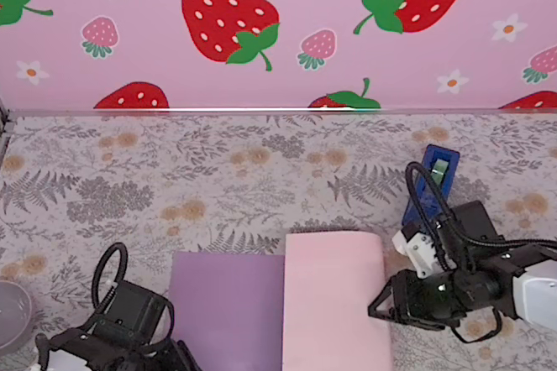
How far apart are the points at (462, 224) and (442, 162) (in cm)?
35.0
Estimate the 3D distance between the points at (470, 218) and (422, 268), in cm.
12.3
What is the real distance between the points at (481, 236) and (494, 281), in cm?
7.8
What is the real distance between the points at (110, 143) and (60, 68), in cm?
17.7
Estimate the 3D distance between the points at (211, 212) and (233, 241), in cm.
7.3
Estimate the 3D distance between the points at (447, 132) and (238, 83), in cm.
42.7
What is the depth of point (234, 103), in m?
1.272
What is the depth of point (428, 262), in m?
0.837
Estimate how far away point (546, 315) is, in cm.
61.3
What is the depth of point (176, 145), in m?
1.191
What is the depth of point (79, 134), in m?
1.208
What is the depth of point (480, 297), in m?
0.682
